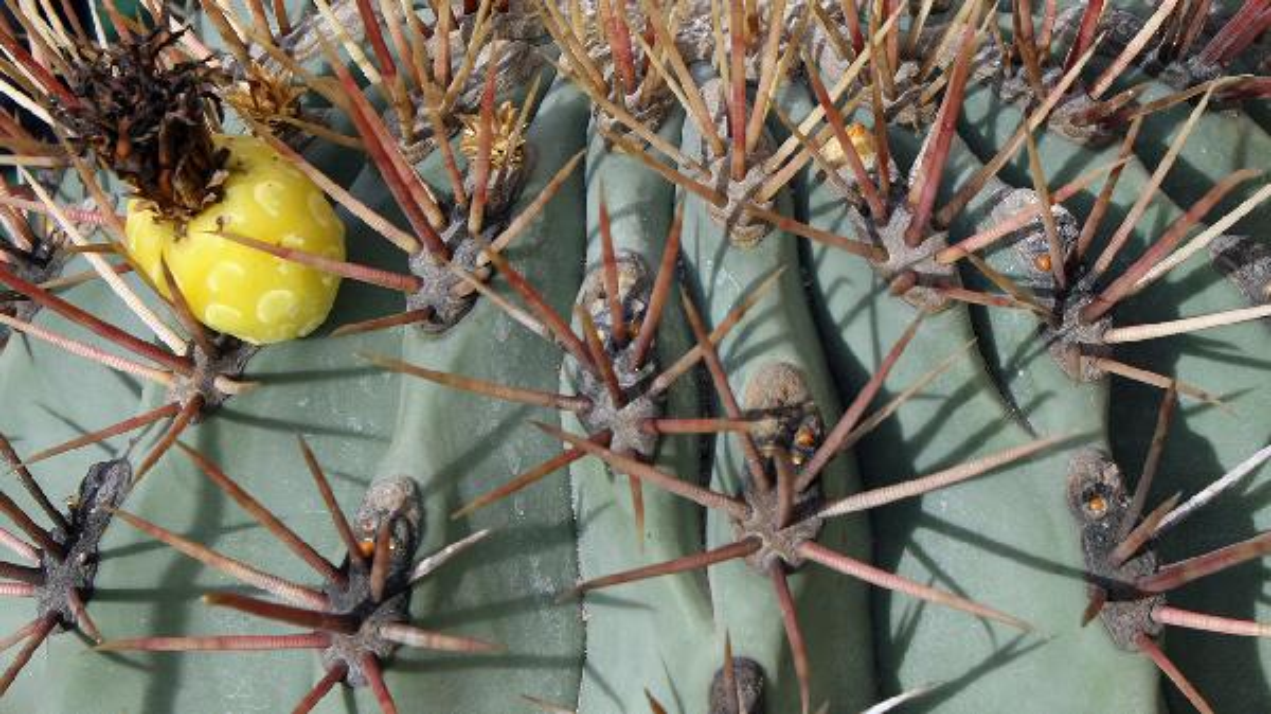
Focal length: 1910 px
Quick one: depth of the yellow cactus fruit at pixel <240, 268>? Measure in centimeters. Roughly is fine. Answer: 24
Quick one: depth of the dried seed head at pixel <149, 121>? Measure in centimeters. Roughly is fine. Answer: 23
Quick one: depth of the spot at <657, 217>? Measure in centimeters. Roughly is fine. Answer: 25
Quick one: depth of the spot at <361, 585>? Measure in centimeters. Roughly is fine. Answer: 24
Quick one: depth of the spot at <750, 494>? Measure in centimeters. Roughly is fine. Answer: 23
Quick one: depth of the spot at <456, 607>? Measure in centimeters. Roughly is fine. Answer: 24
